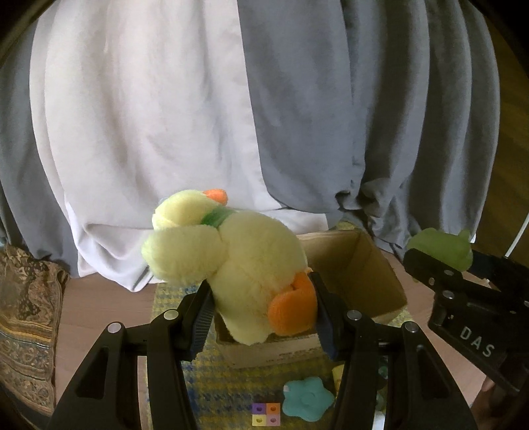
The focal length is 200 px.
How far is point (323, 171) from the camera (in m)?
0.38
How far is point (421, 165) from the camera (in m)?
0.39
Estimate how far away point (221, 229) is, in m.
0.10
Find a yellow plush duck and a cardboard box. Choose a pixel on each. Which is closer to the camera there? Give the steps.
Yellow plush duck: pixel (252, 262), depth ~ 9.4 cm
Cardboard box: pixel (353, 268), depth ~ 33.2 cm
Compare the depths: 9.4 < 33.2
Closer to the camera: yellow plush duck
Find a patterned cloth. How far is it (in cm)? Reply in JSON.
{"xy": [223, 393], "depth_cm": 23.1}
